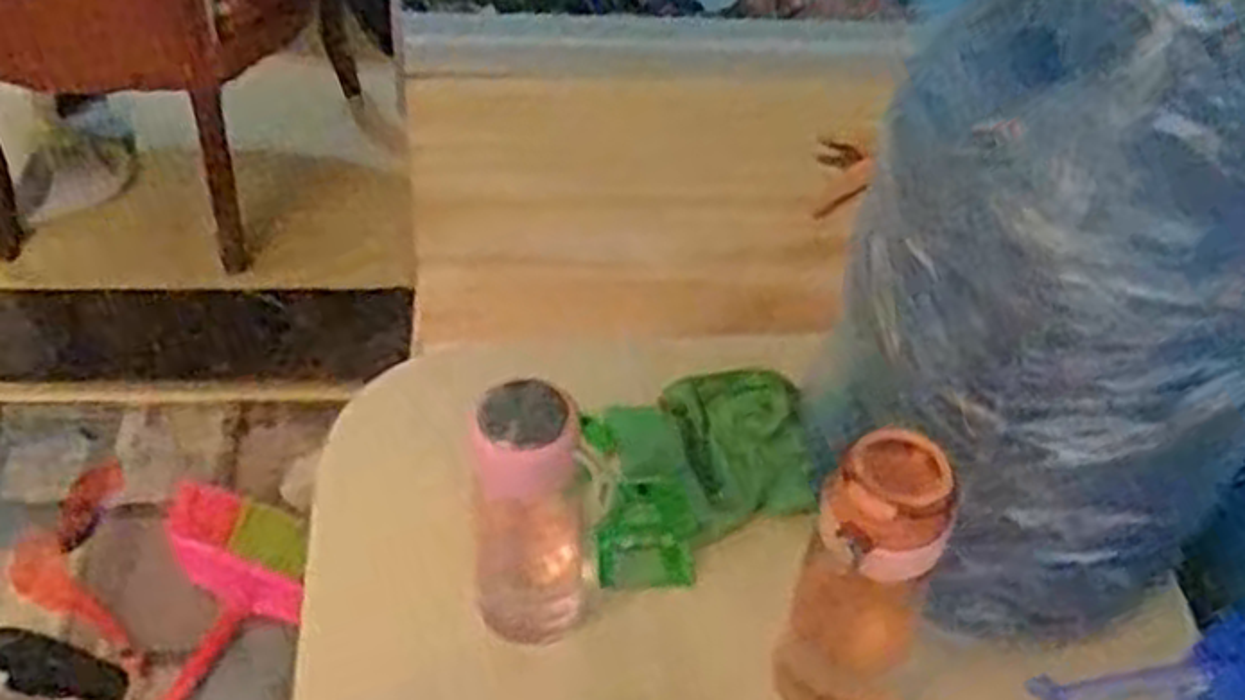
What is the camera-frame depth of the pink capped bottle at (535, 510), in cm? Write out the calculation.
Edge pixels: (522, 378), (533, 644)
Actual size parallel to the image plane ≈ 16.4 cm
Size in the image = √((533 - 522)² + (644 - 378)²) = 266 px
Focal length ≈ 1310 px
Depth = focal length × actual size / size in the image = 1310 × 16.4 / 266 = 80.8 cm
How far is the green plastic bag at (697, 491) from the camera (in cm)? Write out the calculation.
Edge pixels: (584, 477), (811, 477)
Actual size parallel to the image plane ≈ 16.2 cm
Size in the image = 811 - 584 = 227 px
Depth = focal length × actual size / size in the image = 1310 × 16.2 / 227 = 93.5 cm
